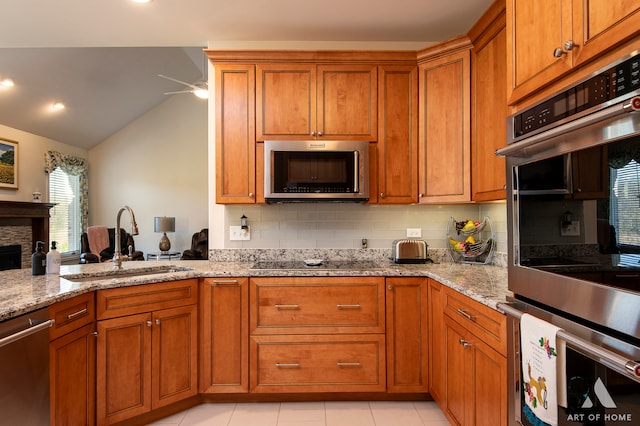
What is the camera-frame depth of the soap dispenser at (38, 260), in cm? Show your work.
Opposite edges: (38, 240), (38, 275)
True size across the view ~ 21.0 cm
Size in the image = 275 - 240 = 35 px
Focal length ~ 340 px
Distance = focal length * true size / size in the image = 340 * 21.0 / 35 = 204.0 cm
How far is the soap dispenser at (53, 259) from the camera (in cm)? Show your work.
Opposite edges: (53, 240), (53, 274)
True size across the view ~ 21.0 cm
Size in the image = 274 - 240 = 34 px
Distance = focal length * true size / size in the image = 340 * 21.0 / 34 = 210.0 cm
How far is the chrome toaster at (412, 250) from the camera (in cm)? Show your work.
Opposite edges: (392, 251), (427, 251)
True size across the view ~ 27.7 cm
Size in the image = 427 - 392 = 35 px
Distance = focal length * true size / size in the image = 340 * 27.7 / 35 = 269.1 cm
